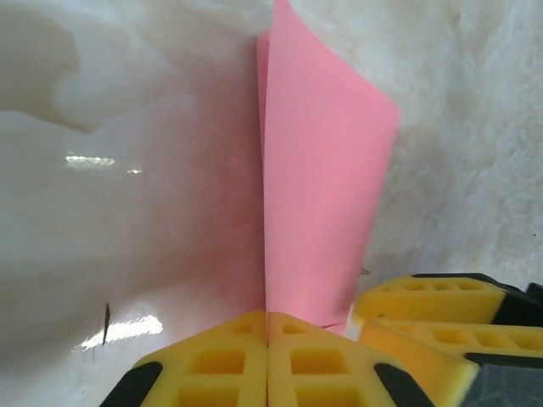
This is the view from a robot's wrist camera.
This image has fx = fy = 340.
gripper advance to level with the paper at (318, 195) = 6.4 centimeters
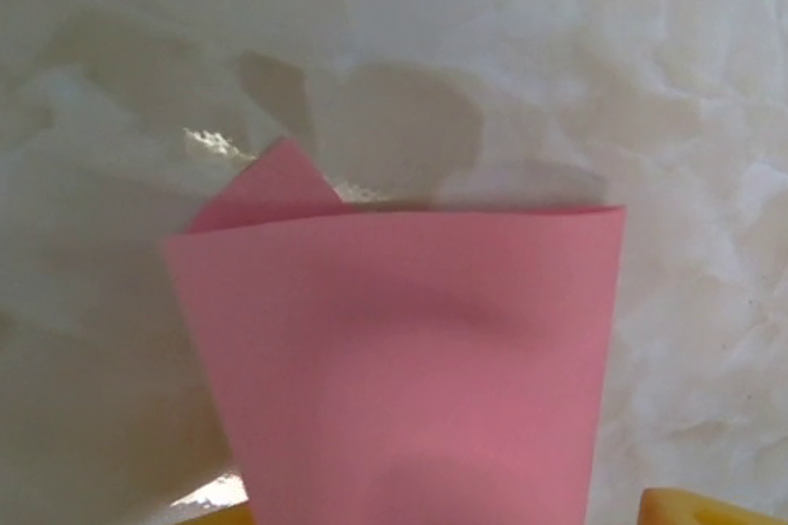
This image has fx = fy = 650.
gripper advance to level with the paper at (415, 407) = 0.6 centimeters
